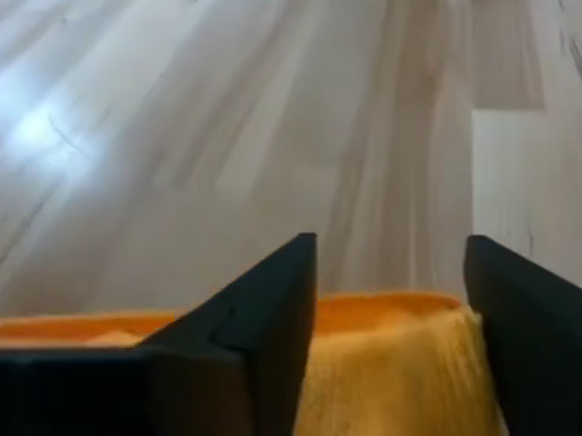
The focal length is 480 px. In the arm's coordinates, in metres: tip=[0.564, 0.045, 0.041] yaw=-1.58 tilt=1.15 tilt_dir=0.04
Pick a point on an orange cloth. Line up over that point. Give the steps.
Orange cloth: at (398, 376)
Going straight down, the gripper lands at: (407, 349)
Gap right in the image ≈ -0.003 m
Gap up in the image ≈ -0.022 m
Image right, in the arm's axes = (cos(yaw), sin(yaw)) = (cos(-1.58), sin(-1.58)) = (-0.009, -1.000)
Image up, in the arm's axes = (-sin(yaw), cos(yaw)) = (1.000, -0.009)
Move = gap right × image right + gap up × image up = -0.003 × (-0.009, -1.000) + (-0.022) × (1.000, -0.009) = (-0.022, 0.003) m
Target = tip + move = (0.564, 0.045) + (-0.022, 0.003) = (0.542, 0.048) m
Length of the move = √((-0.022)² + 0.003²) = 0.022 m
Lined up before moving (within 0.02 m)? 0.022 ≥ 0.02, so no
